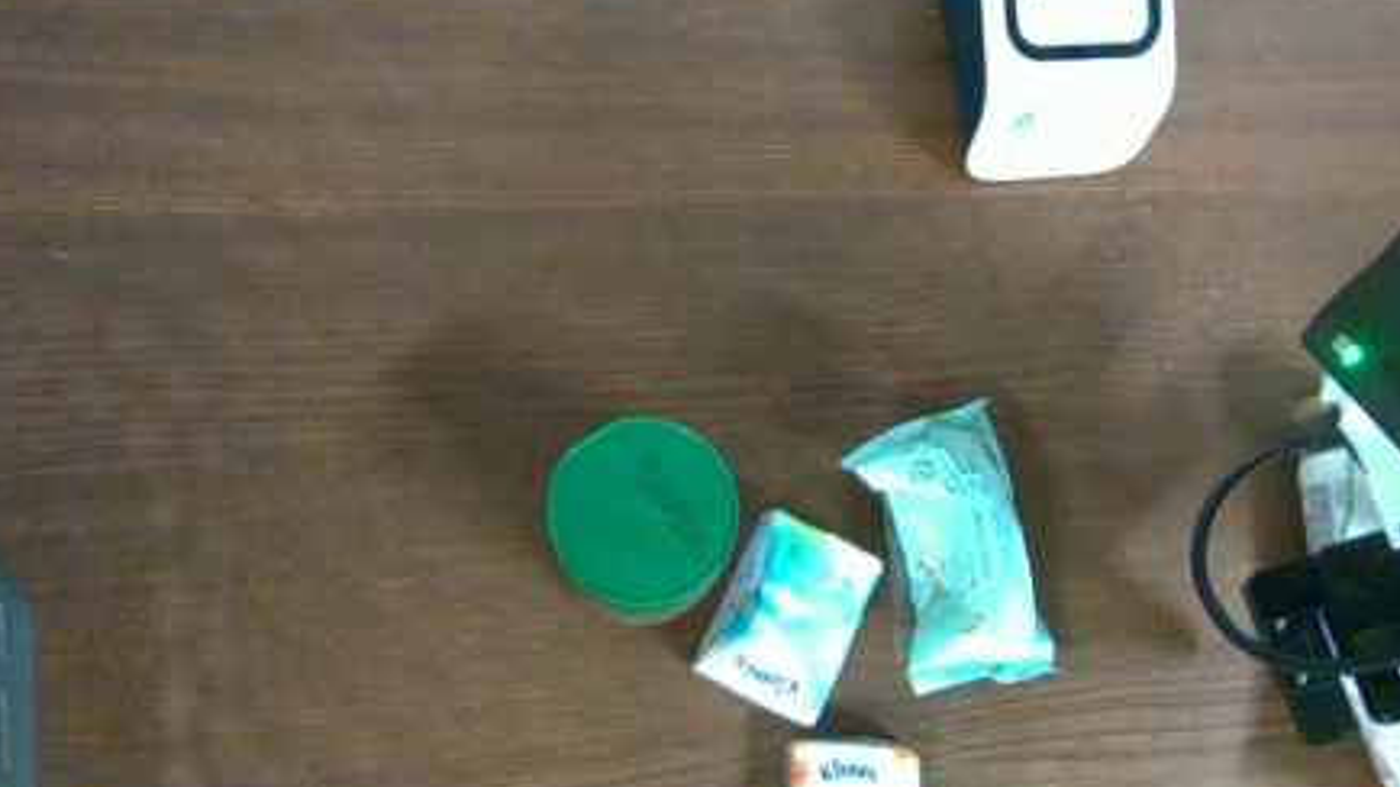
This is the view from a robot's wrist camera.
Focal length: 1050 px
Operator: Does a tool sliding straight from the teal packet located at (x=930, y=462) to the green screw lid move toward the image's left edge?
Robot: Yes.
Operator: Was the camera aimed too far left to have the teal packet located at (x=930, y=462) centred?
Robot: Yes.
